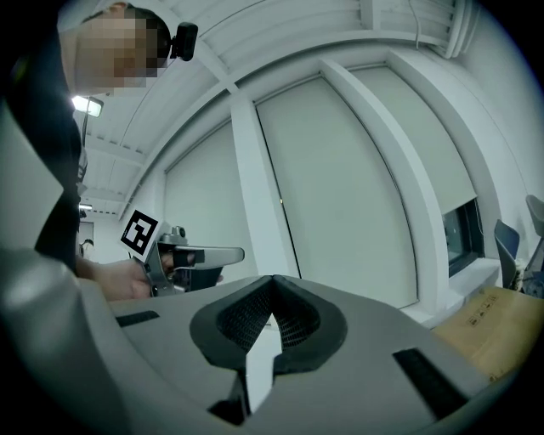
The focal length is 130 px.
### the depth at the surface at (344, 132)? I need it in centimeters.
Somewhere near 80.9 centimetres.

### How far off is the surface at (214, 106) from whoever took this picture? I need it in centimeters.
118.2 centimetres.

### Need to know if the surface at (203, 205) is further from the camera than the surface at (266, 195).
Yes

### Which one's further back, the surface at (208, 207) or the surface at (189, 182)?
The surface at (189, 182) is further.

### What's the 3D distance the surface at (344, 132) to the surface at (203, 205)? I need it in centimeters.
approx 149.2 centimetres

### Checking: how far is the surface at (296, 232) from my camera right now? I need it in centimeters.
I'd estimate 90.3 centimetres.

